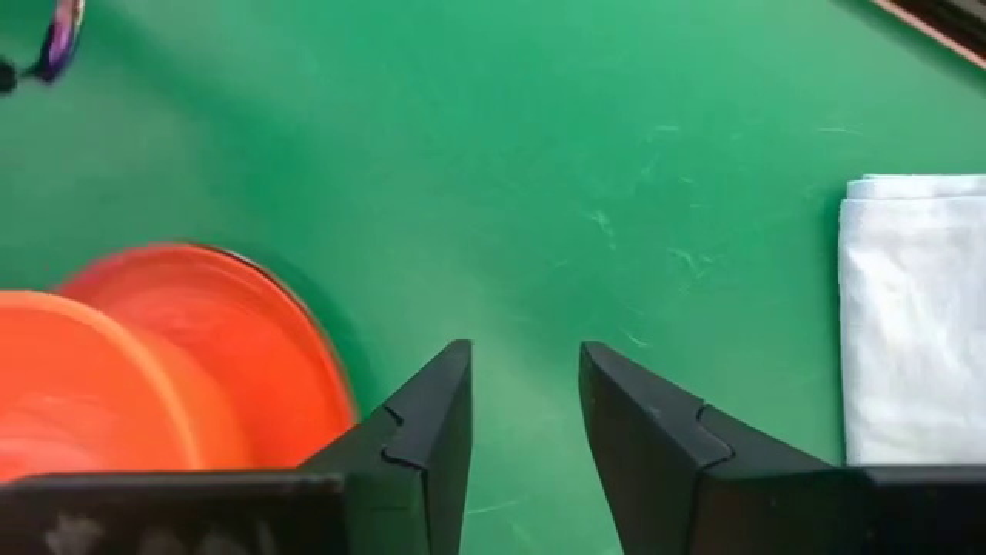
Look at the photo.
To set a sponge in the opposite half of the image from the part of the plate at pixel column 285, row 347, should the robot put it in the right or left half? Right.
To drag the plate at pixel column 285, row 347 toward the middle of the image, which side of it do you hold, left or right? Right.
